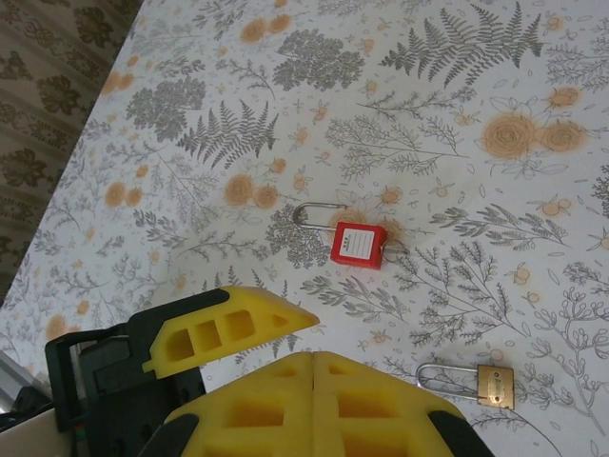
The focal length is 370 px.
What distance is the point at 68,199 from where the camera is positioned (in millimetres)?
579

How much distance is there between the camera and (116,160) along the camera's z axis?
55.8 cm

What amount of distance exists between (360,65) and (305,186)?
0.156m

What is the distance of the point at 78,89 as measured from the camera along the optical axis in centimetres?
66.8

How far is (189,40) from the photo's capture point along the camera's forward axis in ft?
1.860

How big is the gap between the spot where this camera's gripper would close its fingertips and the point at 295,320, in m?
0.051

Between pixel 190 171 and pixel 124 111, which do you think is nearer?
pixel 190 171

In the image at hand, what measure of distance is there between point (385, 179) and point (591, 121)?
18.1 cm

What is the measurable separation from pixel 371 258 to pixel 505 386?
143 mm

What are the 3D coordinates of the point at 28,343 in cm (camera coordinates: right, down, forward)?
(-39.9, 16.4, 52.4)

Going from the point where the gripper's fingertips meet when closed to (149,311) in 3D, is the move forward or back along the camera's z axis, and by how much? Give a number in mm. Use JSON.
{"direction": "forward", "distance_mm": 47}

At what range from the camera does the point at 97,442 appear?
134 mm

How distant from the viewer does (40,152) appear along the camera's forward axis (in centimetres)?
64.0

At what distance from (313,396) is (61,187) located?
66.7 cm

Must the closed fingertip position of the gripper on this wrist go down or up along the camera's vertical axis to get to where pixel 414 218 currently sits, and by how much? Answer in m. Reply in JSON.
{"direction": "up", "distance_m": 0.045}

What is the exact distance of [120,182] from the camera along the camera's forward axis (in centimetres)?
54.0

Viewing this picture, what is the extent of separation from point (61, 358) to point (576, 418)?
0.328 metres

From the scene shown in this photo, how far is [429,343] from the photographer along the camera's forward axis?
31.9 cm

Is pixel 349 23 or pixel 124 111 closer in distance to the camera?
pixel 349 23

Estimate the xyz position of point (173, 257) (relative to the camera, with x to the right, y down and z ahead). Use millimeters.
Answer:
(-166, 36, 460)

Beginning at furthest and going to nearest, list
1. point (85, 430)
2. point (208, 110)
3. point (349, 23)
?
point (208, 110) → point (349, 23) → point (85, 430)

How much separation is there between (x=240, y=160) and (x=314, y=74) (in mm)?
138

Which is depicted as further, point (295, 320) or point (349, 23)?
point (349, 23)

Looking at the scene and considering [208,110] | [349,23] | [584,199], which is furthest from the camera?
[208,110]

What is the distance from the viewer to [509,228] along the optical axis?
12.56 inches

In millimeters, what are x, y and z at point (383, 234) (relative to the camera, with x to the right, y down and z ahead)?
(71, 6, 346)

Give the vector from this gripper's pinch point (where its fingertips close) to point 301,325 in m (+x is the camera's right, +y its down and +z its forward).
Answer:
(-0.004, 0.002, 0.051)
